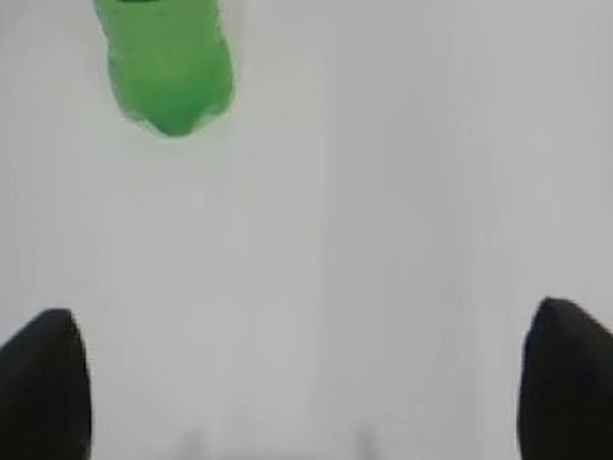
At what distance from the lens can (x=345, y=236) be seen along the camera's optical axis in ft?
1.305

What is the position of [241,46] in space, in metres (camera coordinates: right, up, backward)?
(-0.034, 0.097, -0.468)

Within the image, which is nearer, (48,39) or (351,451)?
(351,451)

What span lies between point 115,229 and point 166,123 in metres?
0.057

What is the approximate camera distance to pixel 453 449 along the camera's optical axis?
0.341 meters

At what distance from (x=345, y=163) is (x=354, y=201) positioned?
0.074 feet

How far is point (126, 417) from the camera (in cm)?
35.4

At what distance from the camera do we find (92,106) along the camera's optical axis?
0.447 m

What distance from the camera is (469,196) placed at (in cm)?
40.7

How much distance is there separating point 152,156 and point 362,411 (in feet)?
0.532

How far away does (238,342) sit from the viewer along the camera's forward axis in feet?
1.215

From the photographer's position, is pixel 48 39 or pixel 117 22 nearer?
pixel 117 22

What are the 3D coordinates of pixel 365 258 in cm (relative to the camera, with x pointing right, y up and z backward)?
(2.6, -1.2, -39.1)

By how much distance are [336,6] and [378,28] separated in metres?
0.029

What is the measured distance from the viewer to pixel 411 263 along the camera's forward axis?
388mm

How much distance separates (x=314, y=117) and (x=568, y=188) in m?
0.125

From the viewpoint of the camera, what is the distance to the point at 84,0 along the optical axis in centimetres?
48.9

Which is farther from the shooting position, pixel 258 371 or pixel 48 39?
pixel 48 39

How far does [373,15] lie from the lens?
47.6 cm

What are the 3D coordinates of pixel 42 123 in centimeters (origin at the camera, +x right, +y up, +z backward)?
(-13.0, 5.3, -44.2)

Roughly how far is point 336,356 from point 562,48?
209mm
